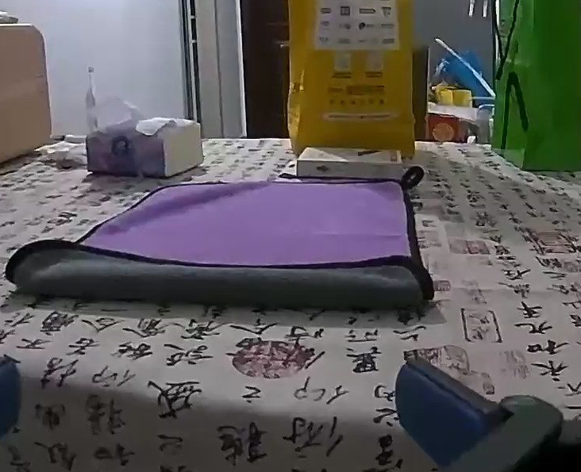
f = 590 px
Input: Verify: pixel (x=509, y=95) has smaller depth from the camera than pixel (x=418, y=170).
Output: No.
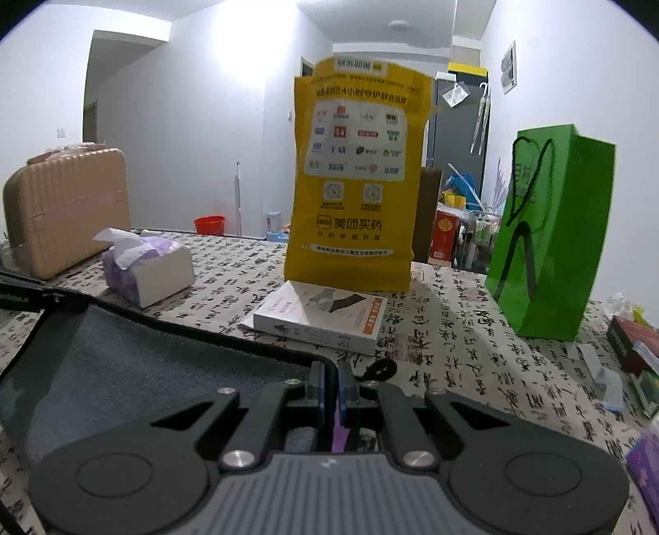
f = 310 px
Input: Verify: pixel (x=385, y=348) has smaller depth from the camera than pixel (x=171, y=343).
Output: No.
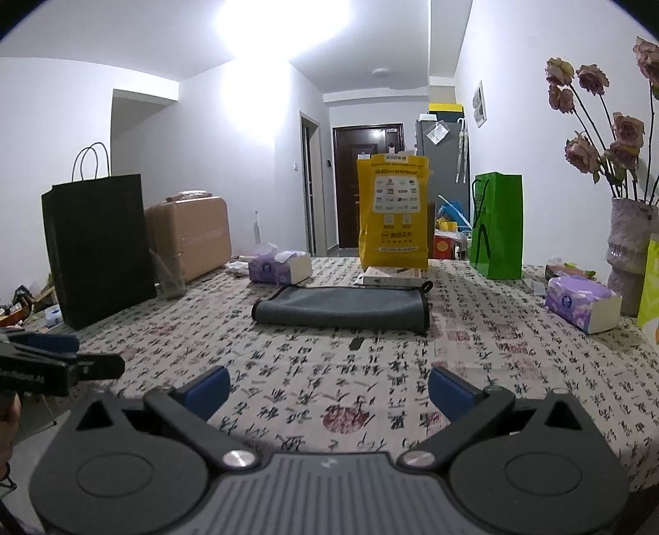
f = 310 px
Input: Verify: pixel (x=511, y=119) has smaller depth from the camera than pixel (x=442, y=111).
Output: Yes.
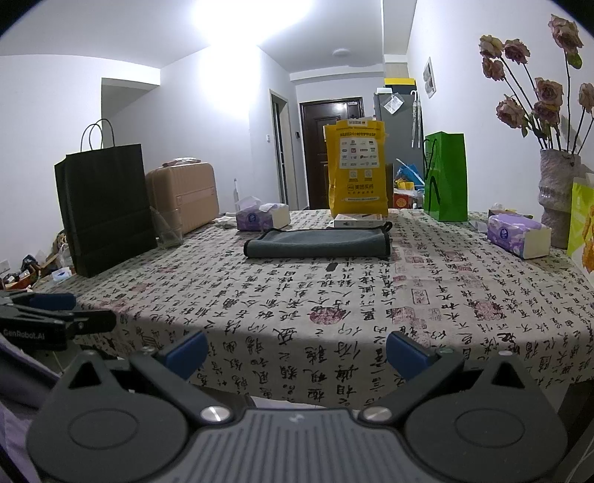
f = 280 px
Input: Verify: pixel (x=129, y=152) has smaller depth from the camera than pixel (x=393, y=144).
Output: Yes.
